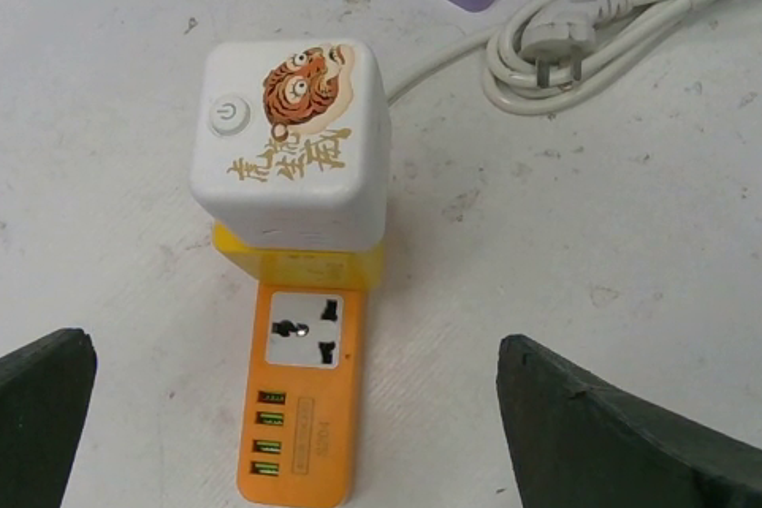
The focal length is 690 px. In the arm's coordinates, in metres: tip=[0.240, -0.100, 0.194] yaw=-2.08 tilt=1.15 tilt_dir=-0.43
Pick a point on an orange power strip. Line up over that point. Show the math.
Orange power strip: at (303, 385)
Where the gripper would land: (373, 401)
Error right in the image ~ -0.028 m
Error up in the image ~ 0.005 m
Image right, in the arm's axes = (cos(yaw), sin(yaw)) = (cos(-2.08), sin(-2.08)) = (-0.487, -0.873)
Image up, in the arm's axes = (-sin(yaw), cos(yaw)) = (0.873, -0.487)
Move = error right * image right + error up * image up = -0.028 * (-0.487, -0.873) + 0.005 * (0.873, -0.487) = (0.018, 0.022) m
Goal = tip + move = (0.240, -0.100) + (0.018, 0.022) = (0.258, -0.078) m
Distance to move = sqrt(0.018**2 + 0.022**2) = 0.028 m
Lined up already (within 0.02 m)? 0.028 >= 0.02, so no
